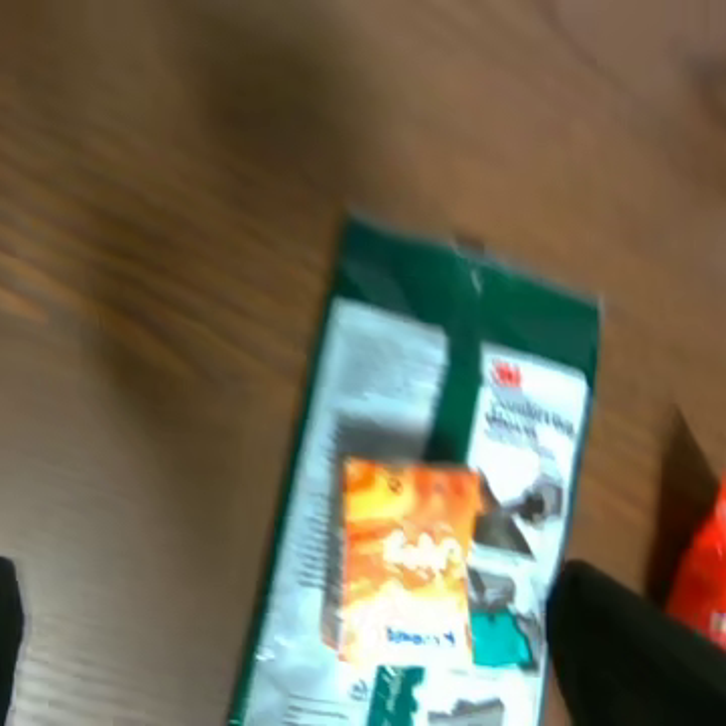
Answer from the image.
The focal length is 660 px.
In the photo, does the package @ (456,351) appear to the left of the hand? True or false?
False.
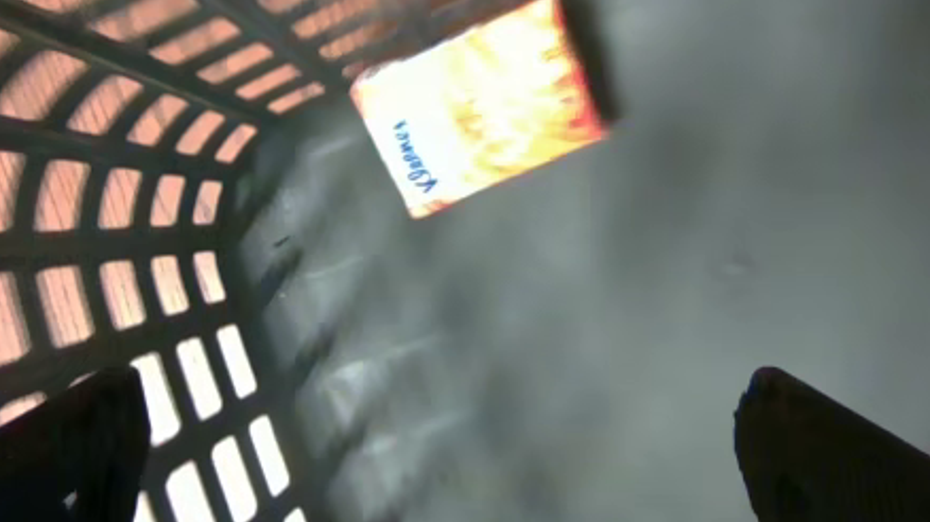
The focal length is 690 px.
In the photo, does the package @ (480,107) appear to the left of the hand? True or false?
False.
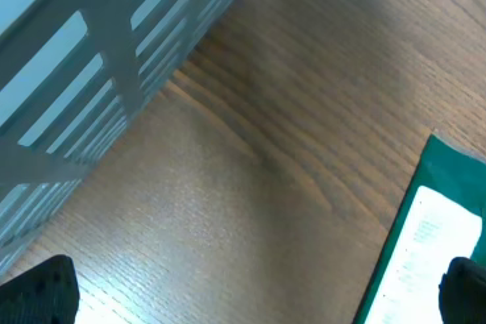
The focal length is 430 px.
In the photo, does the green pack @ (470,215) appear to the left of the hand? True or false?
False.
